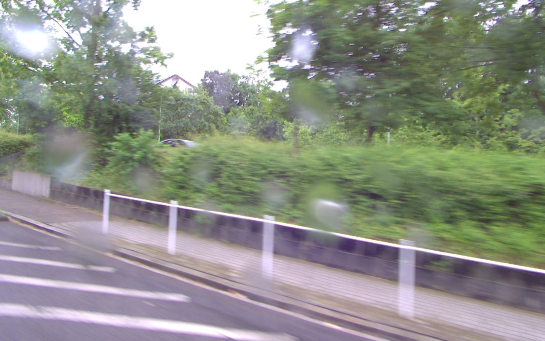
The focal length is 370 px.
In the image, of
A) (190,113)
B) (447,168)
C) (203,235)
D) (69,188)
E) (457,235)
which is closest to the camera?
(457,235)

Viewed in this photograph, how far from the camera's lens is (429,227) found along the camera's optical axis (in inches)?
260

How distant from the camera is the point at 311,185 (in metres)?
8.03

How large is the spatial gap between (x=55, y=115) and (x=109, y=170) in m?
3.40

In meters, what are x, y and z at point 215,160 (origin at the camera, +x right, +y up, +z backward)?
(-1.43, 0.24, -9.44)

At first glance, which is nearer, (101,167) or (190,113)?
(101,167)

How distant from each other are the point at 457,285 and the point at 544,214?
78.4 inches

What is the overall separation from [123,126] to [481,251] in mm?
12469

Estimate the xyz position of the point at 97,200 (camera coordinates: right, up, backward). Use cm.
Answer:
(-524, -89, -1128)

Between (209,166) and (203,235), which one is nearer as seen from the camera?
(203,235)

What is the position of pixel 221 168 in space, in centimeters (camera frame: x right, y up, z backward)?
(-125, 4, -924)

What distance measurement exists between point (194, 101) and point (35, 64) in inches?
1306

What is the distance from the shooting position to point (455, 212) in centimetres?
670

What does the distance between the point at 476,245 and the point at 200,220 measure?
18.9ft

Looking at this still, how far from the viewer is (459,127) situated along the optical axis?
10574 mm

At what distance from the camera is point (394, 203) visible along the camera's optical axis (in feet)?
23.5

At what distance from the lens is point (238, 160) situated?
896cm

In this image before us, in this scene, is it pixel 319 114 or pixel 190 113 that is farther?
pixel 190 113

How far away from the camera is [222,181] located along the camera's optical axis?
8.91 metres

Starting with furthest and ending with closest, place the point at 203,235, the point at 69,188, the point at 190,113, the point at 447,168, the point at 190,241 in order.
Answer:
the point at 190,113, the point at 69,188, the point at 203,235, the point at 190,241, the point at 447,168

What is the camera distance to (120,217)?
34.4ft

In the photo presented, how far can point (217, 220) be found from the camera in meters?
8.54

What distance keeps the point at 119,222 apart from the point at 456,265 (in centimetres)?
784
